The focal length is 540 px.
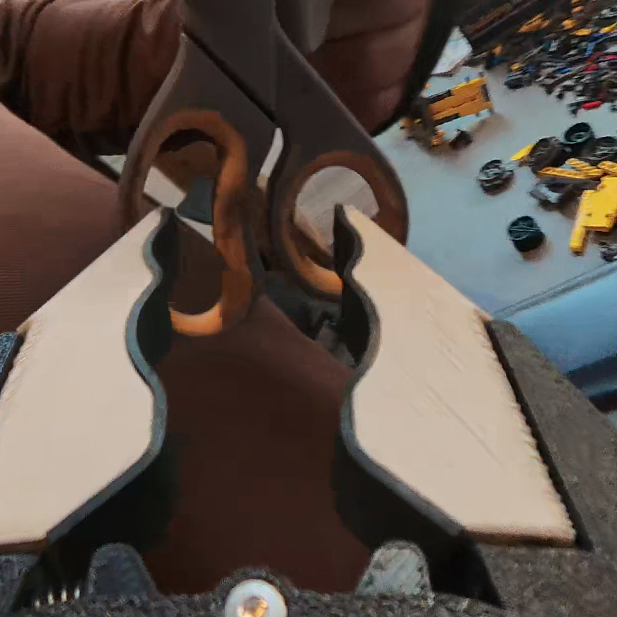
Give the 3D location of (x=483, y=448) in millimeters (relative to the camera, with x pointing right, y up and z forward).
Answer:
(23, -18, 77)

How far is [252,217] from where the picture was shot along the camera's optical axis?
14.4 cm

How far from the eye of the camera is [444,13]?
0.203 meters

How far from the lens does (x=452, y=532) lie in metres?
0.067

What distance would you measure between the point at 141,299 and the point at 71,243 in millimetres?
153

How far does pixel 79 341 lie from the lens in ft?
0.286

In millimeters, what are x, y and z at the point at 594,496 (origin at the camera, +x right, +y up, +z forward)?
(35, -23, 73)

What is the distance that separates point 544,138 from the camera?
1.941ft

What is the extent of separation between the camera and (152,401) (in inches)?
3.09

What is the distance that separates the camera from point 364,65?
0.190m

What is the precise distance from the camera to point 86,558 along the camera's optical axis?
6.5cm

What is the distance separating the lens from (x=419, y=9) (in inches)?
7.45

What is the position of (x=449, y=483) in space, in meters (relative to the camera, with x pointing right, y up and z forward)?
(0.017, -0.022, 0.072)
